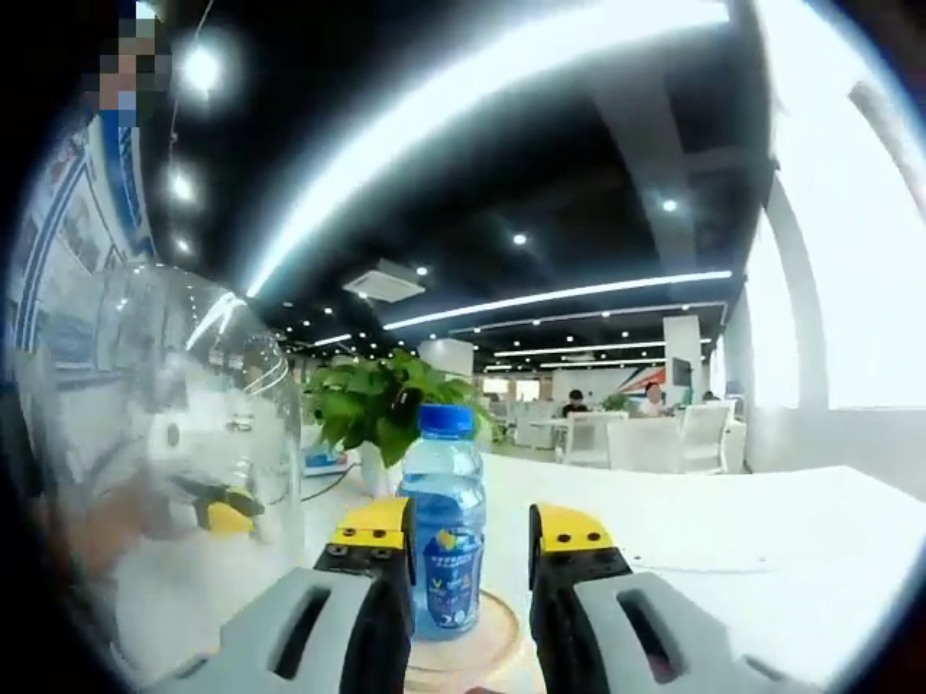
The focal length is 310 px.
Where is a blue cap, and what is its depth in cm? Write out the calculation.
Pixel: (452, 420)
Edges: (418, 420), (473, 420)
Span in pixels = 473 − 418 = 55 px
Real span ≈ 4.0 cm
Distance = focal length × real span / span in pixels = 310 × 4.0 / 55 = 22.5 cm
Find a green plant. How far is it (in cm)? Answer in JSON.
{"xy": [368, 398], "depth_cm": 50.0}
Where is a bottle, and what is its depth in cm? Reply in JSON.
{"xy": [442, 473], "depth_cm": 20.0}
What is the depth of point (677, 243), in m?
2.689
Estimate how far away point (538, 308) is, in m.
4.713
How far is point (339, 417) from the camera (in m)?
0.489
